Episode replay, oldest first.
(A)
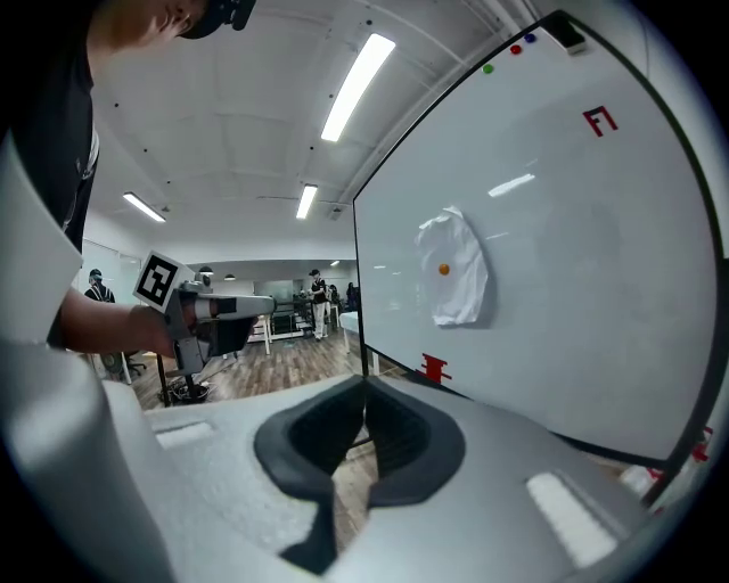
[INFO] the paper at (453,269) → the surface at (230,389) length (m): 2.77
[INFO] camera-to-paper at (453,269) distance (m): 0.42
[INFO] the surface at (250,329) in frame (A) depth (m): 0.23
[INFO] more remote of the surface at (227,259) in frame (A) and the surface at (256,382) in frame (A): surface at (227,259) in frame (A)
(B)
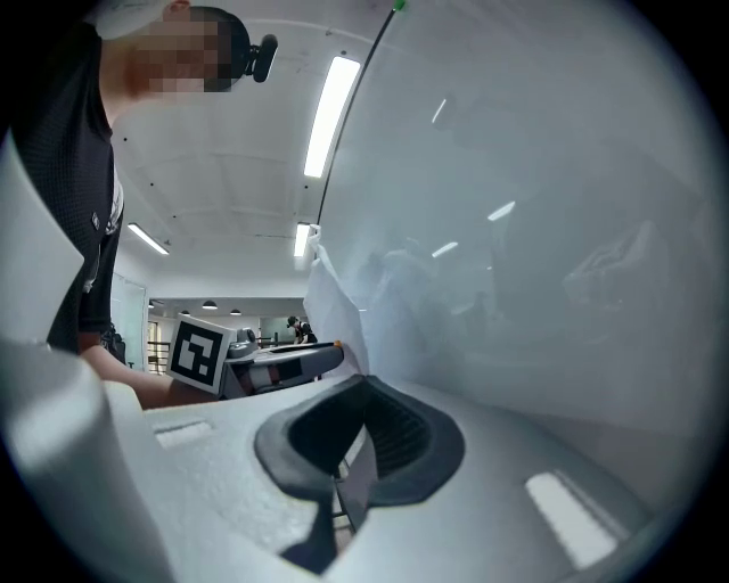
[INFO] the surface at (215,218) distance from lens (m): 3.03
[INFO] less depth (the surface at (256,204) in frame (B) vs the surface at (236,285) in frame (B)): surface at (256,204) in frame (B)
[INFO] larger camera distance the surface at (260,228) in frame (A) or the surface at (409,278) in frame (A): surface at (260,228) in frame (A)
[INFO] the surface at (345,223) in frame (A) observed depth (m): 4.88
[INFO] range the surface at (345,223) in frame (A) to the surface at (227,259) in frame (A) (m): 3.46
